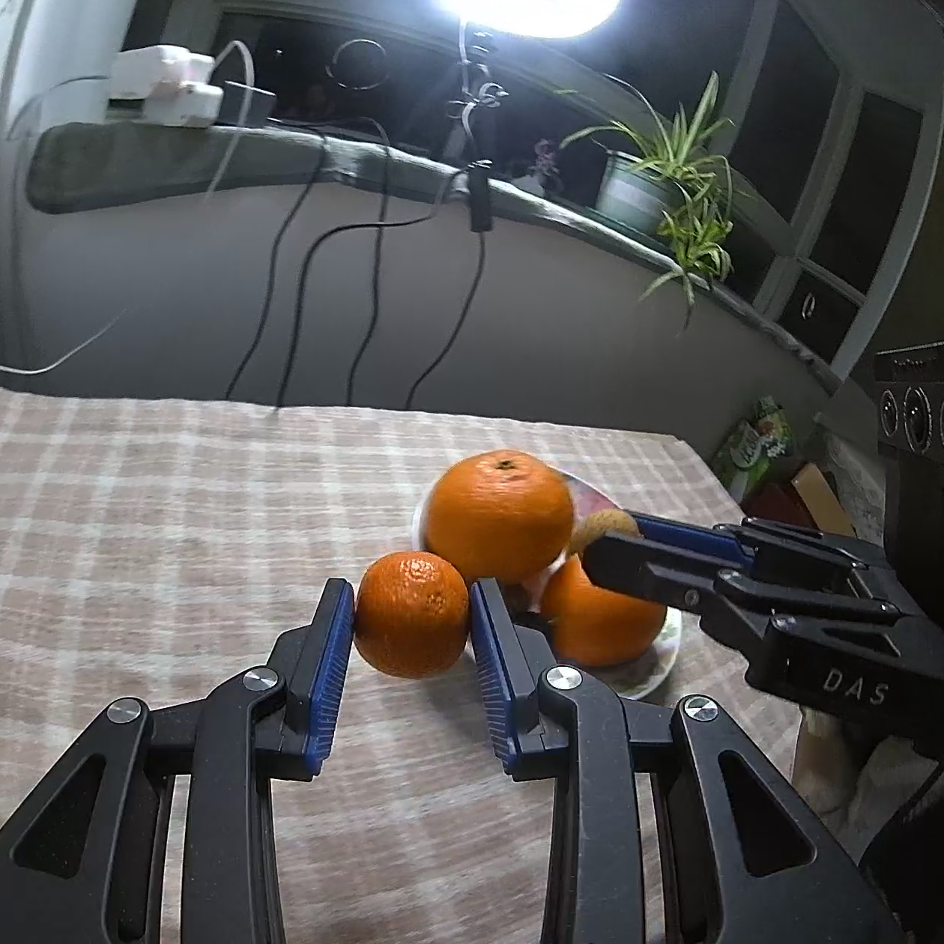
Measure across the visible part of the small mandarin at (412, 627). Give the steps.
Real size: about 3.5 cm
Opposite edges: (412, 551), (412, 679)
Size in the image = 679 - 551 = 128 px
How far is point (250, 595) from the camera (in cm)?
21.9
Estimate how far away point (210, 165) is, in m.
0.309
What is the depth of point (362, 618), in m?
0.117
